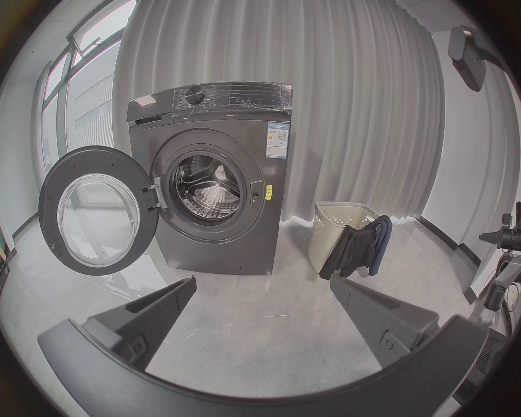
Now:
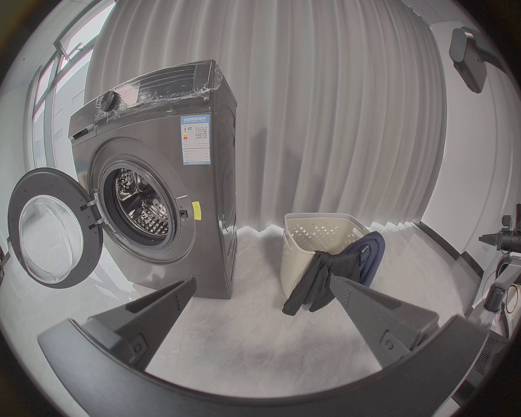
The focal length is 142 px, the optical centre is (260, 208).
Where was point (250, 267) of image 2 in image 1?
[281, 250]
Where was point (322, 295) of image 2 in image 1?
[349, 261]
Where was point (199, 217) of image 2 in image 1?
[269, 198]
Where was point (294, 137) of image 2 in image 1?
[316, 140]
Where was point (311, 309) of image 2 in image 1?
[341, 275]
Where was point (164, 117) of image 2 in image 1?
[255, 120]
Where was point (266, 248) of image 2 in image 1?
[291, 235]
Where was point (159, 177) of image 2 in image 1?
[240, 165]
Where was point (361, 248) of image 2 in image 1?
[375, 226]
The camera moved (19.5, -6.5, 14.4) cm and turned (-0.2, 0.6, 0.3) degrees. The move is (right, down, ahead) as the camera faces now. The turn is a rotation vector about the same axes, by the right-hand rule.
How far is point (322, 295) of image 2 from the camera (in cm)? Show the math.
Same point in image 1: (349, 261)
Lens distortion: too large to triangulate
Depth by eye ≈ 45.0 cm
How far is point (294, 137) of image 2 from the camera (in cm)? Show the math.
Same point in image 1: (316, 140)
Lens distortion: too large to triangulate
Depth by eye ≈ 81.5 cm
